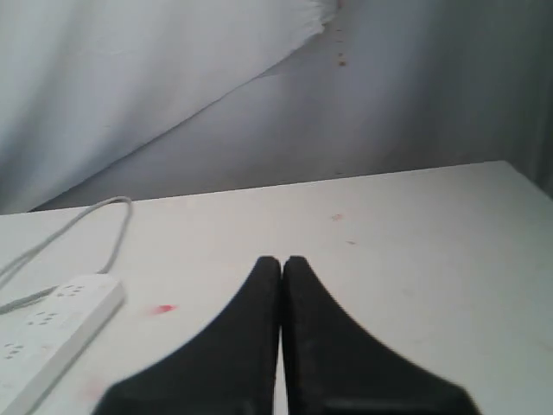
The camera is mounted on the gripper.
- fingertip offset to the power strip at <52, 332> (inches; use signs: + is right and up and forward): -8.2, -7.6, 9.1
